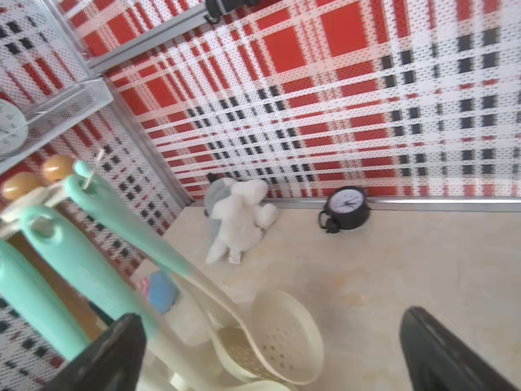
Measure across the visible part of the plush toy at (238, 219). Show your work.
Physical span ≈ 15.2 cm
Edges: (211, 219), (275, 219)
Span in the image = 275 − 211 = 64 px
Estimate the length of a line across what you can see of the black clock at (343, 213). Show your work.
Physical span ≈ 8.9 cm
Edges: (337, 189), (347, 229)
Span in the image = √((347 − 337)² + (229 − 189)²) = 41 px
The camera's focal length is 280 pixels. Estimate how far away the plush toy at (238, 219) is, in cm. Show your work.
Depth = focal length × physical span ÷ span in the image = 280 × 15.2 ÷ 64 = 66.5 cm
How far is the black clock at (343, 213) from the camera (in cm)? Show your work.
Depth = focal length × physical span ÷ span in the image = 280 × 8.9 ÷ 41 = 60.8 cm
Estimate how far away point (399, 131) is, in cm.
55.6
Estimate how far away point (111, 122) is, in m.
0.799
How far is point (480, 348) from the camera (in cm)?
36.7
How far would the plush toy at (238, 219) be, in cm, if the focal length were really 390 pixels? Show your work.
Depth = focal length × physical span ÷ span in the image = 390 × 15.2 ÷ 64 = 92.6 cm
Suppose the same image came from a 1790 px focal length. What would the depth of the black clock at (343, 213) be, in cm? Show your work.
Depth = focal length × physical span ÷ span in the image = 1790 × 8.9 ÷ 41 = 388.6 cm
